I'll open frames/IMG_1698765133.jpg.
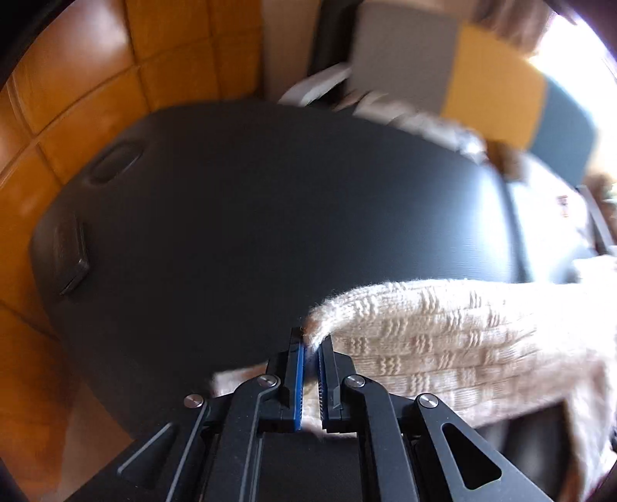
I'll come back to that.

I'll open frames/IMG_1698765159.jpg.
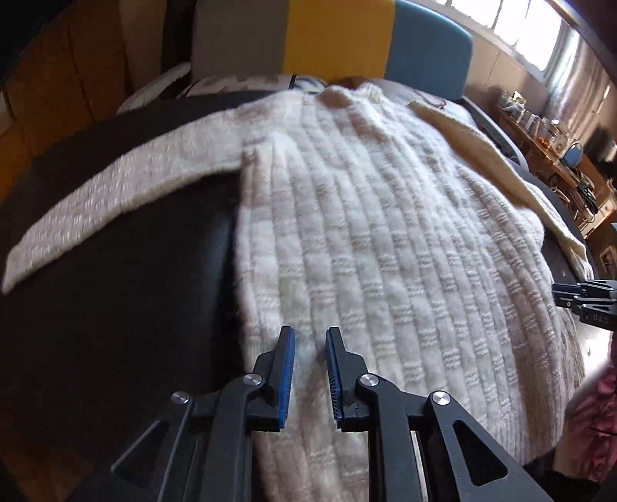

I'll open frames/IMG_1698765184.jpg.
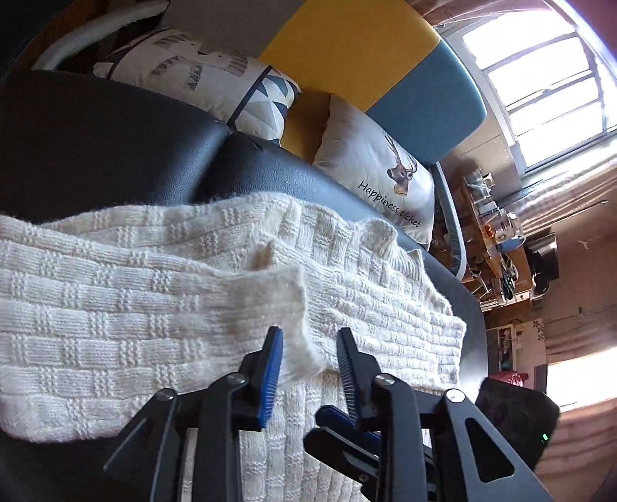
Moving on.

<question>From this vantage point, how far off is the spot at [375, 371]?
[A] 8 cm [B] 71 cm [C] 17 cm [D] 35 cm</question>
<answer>A</answer>
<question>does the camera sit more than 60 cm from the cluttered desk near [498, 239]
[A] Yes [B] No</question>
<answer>A</answer>
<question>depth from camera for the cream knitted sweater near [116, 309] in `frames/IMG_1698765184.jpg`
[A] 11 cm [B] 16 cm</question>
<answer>A</answer>
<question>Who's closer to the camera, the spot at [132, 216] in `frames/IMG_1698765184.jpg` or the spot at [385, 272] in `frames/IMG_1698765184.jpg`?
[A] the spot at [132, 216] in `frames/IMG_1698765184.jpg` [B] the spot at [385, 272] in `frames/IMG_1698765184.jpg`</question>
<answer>A</answer>
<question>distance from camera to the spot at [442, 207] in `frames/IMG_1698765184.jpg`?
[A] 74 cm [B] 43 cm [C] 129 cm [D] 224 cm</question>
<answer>A</answer>
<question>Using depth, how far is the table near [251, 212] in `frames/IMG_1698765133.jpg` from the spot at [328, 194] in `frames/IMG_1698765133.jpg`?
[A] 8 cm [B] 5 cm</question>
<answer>A</answer>
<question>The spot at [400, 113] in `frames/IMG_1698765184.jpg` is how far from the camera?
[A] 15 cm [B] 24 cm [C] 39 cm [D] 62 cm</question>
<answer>D</answer>
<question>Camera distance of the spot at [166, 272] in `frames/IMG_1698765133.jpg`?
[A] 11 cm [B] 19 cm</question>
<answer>B</answer>
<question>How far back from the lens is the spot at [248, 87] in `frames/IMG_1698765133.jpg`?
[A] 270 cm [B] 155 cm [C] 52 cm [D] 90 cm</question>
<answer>D</answer>
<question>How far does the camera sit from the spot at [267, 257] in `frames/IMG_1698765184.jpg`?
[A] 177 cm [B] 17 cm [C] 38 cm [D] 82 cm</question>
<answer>B</answer>
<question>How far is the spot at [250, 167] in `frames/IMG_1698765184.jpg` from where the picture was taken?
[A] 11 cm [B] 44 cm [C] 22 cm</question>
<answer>C</answer>
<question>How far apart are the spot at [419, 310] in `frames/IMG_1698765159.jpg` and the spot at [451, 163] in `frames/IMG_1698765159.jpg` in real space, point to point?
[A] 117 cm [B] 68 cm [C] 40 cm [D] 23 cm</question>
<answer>D</answer>
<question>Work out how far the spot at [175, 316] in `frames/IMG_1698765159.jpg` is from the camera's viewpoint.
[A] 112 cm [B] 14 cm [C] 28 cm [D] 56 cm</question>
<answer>B</answer>
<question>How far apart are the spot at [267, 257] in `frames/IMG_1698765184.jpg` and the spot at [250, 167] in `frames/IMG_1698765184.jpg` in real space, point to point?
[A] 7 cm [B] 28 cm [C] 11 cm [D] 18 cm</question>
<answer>C</answer>
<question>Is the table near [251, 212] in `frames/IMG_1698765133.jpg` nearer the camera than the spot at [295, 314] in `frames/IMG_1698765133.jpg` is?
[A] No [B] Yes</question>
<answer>A</answer>
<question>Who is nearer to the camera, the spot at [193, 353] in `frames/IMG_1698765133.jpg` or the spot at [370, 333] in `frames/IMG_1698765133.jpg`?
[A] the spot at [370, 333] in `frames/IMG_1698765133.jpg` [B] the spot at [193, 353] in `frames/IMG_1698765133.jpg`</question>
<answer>A</answer>
